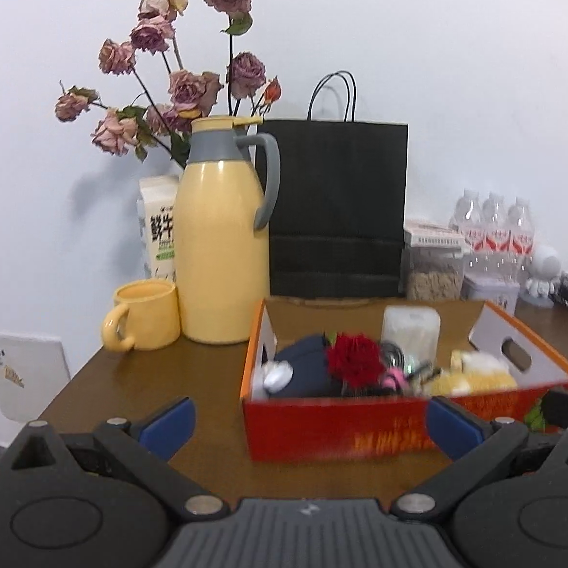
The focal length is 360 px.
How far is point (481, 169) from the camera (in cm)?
65.5
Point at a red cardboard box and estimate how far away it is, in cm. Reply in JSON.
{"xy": [355, 426], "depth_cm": 27.6}
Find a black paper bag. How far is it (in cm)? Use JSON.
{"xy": [338, 216], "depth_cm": 58.7}
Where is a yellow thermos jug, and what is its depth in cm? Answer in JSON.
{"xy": [222, 212], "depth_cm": 44.0}
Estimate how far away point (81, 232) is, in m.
0.695
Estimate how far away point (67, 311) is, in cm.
76.2
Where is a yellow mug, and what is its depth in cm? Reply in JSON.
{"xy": [144, 319], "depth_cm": 45.9}
